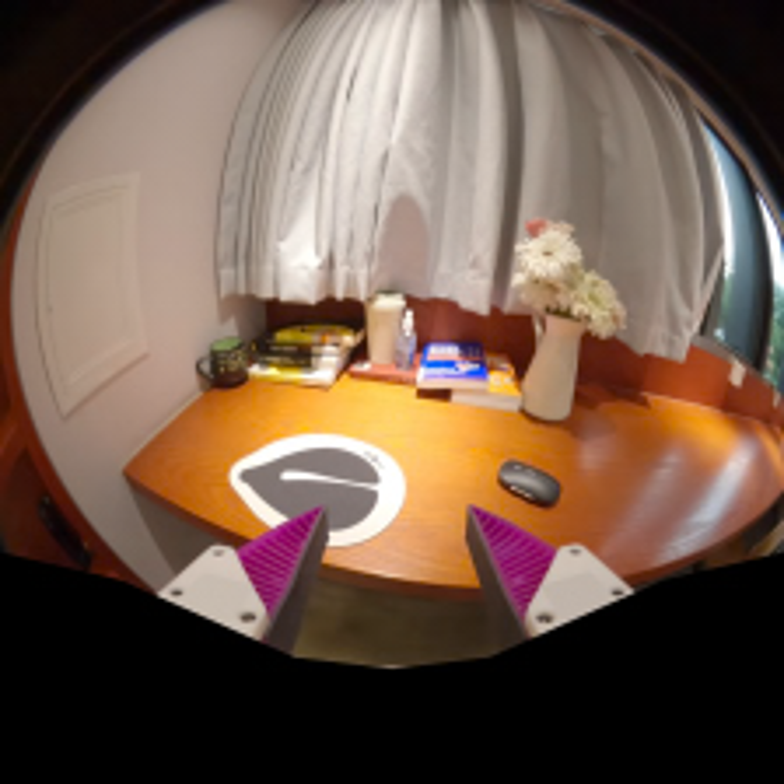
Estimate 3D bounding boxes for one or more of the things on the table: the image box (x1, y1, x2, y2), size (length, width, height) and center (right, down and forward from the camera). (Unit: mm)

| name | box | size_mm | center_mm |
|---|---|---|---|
| black computer mouse | [497, 458, 560, 508] | [100, 48, 27] | [203, 138, 410] |

